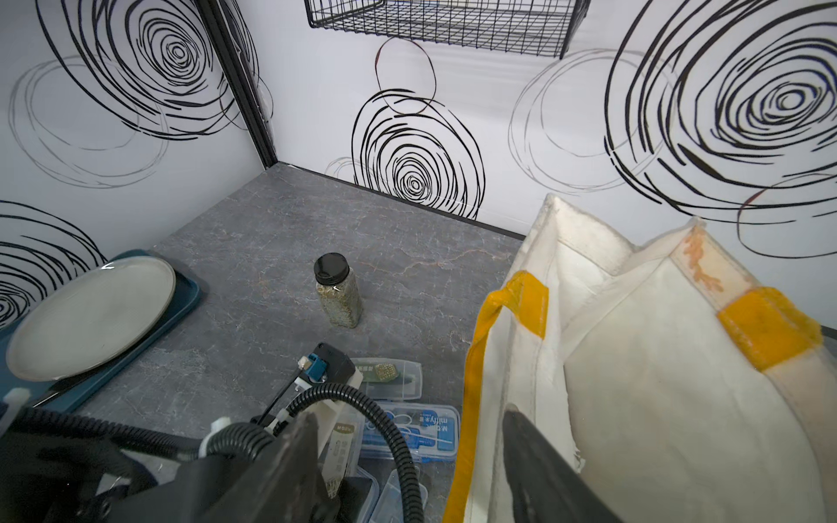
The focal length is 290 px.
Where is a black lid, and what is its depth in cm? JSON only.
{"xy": [329, 266], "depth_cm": 36.3}
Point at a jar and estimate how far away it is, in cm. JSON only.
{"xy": [338, 293], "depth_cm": 37.1}
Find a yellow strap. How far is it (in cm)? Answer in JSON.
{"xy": [524, 295], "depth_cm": 20.0}
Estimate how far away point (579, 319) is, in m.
0.280
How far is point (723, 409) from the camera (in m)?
0.218
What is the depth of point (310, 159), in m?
0.749
